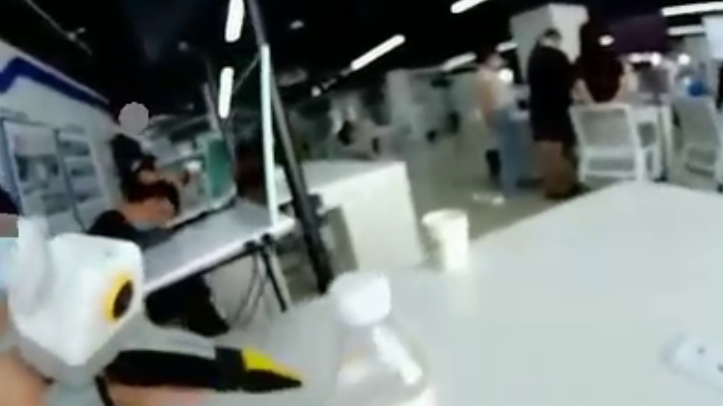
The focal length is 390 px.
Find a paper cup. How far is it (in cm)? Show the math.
Location: (447, 227)
Edge pixels: (444, 210), (444, 269)
Size in the image = 269 - 210 = 59 px
Physical size ≈ 9.5 cm
Distance = focal length · physical size / size in the image = 390 · 9.5 / 59 = 62.8 cm
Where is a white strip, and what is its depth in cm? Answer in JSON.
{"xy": [707, 362], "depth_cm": 27.1}
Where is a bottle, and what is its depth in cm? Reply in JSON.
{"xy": [386, 397], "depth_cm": 20.2}
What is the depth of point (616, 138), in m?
2.156
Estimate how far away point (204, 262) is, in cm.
47.5
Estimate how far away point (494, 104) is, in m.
3.563
